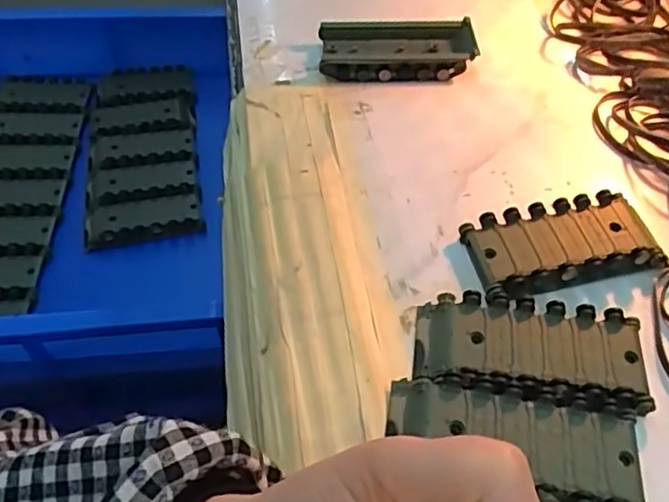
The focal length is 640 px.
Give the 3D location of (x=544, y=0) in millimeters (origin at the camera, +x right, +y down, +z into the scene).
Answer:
(158, -188, 465)

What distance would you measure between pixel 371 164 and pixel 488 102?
92 millimetres

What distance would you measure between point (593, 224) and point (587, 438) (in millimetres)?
113

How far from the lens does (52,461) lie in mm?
226

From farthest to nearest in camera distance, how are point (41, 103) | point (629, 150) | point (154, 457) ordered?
point (41, 103), point (629, 150), point (154, 457)

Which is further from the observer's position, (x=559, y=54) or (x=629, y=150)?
(x=559, y=54)

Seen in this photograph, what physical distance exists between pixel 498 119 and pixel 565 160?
4.9 centimetres

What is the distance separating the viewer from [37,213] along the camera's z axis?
0.554 meters

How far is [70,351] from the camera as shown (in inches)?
16.74

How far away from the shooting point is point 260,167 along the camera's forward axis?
352 mm

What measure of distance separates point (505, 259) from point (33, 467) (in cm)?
20.9

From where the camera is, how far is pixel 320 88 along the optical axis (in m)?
0.397

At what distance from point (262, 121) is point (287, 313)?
0.143 metres

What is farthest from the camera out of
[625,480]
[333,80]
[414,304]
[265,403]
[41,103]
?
[41,103]

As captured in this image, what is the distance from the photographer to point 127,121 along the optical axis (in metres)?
0.625

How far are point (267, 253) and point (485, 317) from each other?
4.27 inches

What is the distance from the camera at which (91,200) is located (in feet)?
1.851

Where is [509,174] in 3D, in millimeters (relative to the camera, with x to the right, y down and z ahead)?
(98, -43, 352)

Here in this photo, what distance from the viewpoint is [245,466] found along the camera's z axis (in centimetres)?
21.8

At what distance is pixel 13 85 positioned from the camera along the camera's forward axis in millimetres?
655

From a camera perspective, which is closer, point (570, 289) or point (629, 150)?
point (570, 289)

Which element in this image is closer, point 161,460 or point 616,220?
point 161,460

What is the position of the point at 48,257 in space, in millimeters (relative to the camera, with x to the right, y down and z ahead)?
(-232, 5, 537)
